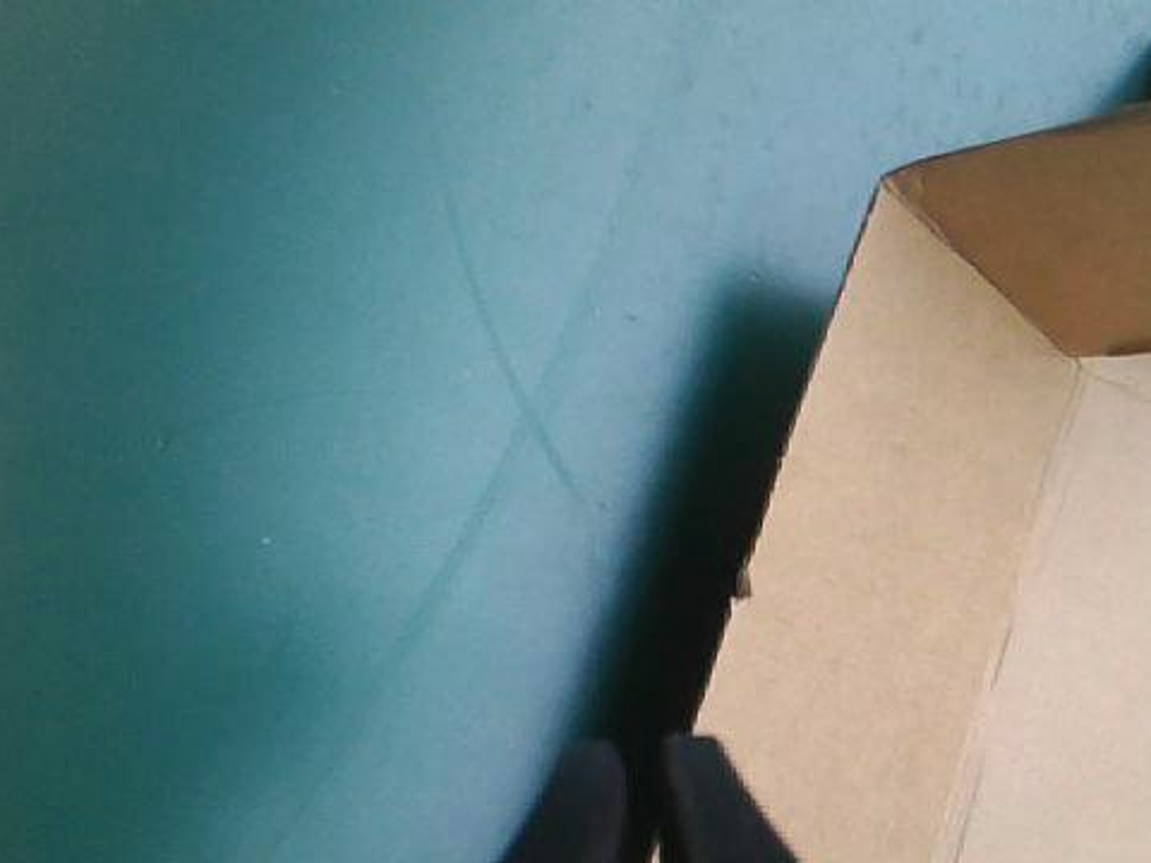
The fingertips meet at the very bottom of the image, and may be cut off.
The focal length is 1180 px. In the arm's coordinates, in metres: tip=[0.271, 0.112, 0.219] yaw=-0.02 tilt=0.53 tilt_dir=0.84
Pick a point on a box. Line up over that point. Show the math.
Box: at (1058, 689)
Spot straight below the gripper: (395, 689)
Offset right in the image: about 0.176 m
Offset up in the image: about -0.011 m
Image right, in the arm's axes = (cos(yaw), sin(yaw)) = (cos(-0.02), sin(-0.02)) = (1.000, -0.020)
Image up, in the arm's axes = (-sin(yaw), cos(yaw)) = (0.020, 1.000)
Move = offset right * image right + offset up * image up = 0.176 * (1.000, -0.020) + (-0.011) * (0.020, 1.000) = (0.176, -0.015) m
Goal = tip + move = (0.271, 0.112) + (0.176, -0.015) = (0.447, 0.097) m
Length of the move = sqrt(0.176^2 + (-0.015)^2) = 0.177 m
Lined up before the move (within 0.02 m)? 0.177 >= 0.02, so no
